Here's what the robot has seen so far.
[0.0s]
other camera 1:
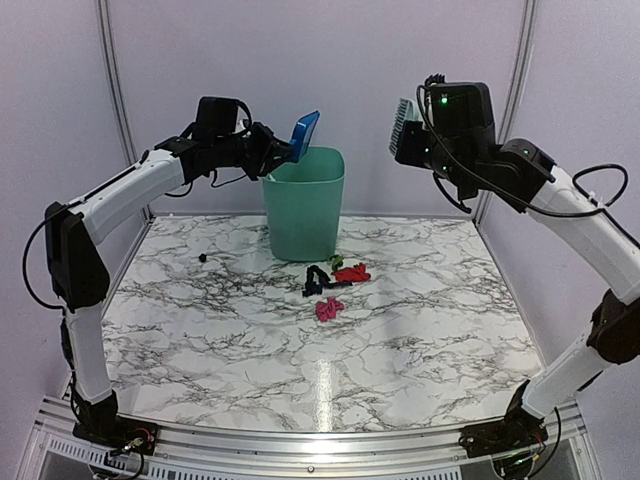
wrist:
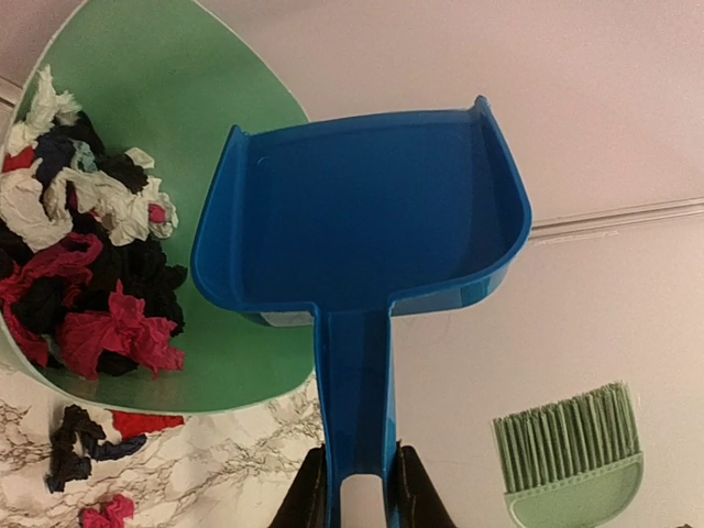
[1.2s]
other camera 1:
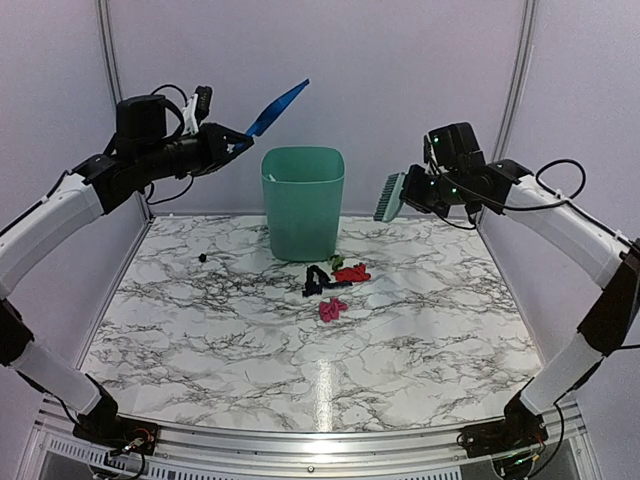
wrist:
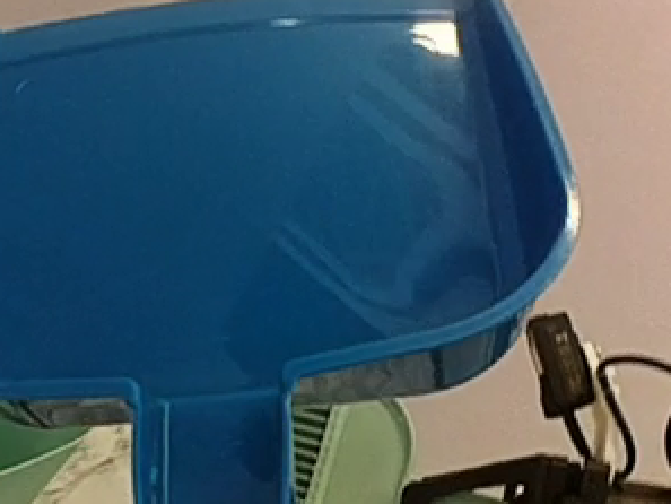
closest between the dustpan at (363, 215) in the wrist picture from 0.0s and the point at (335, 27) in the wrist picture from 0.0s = The dustpan at (363, 215) in the wrist picture from 0.0s
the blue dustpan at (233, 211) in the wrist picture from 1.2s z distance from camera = 5.6 inches
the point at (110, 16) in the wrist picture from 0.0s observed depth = 5.2 inches
